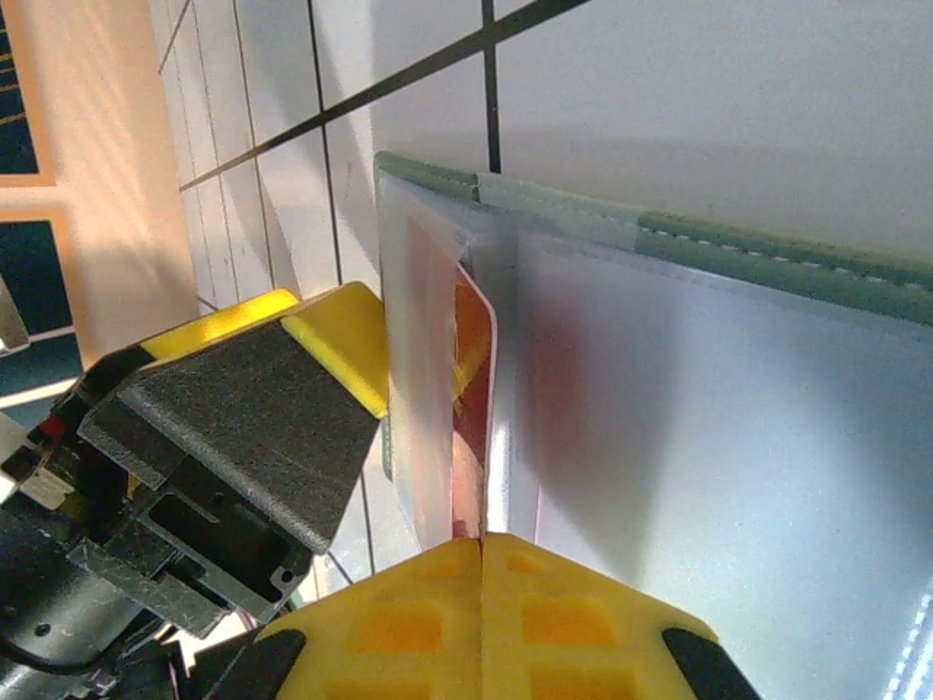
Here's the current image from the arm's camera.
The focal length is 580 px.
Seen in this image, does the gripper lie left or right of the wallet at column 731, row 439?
left
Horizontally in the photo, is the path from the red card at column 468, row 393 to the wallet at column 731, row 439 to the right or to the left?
right
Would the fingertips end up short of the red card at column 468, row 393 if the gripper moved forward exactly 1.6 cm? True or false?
true
